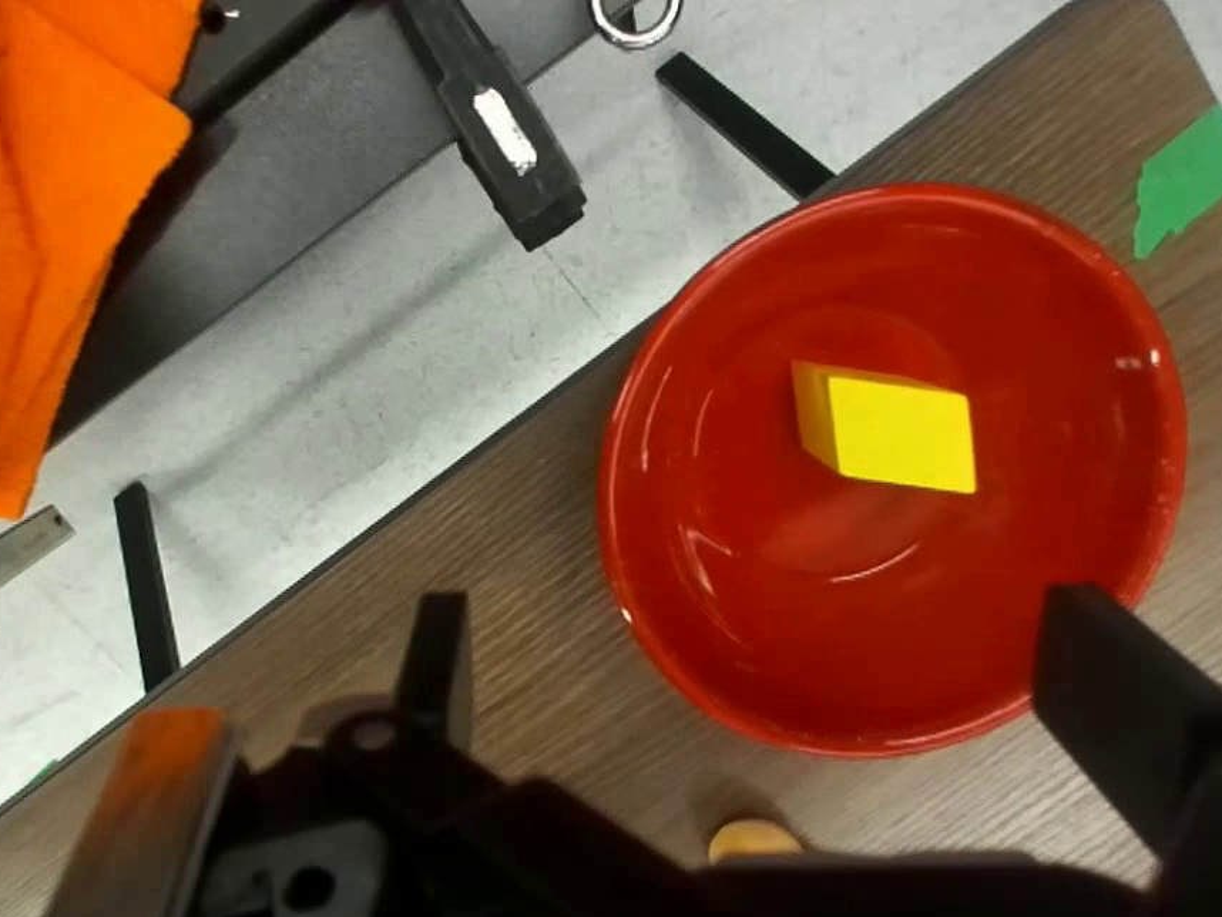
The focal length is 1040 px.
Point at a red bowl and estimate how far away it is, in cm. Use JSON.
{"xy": [828, 595], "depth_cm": 35.6}
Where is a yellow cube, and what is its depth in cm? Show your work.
Position in the image: (885, 425)
Edge pixels: (799, 415), (972, 443)
Span in the image = √((972 − 799)² + (443 − 415)²) = 175 px
Actual span ≈ 5.2 cm
Depth = focal length × actual span ÷ span in the image = 1040 × 5.2 ÷ 175 = 30.9 cm
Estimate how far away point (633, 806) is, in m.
0.38
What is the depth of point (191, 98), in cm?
26.0
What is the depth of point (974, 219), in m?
0.28
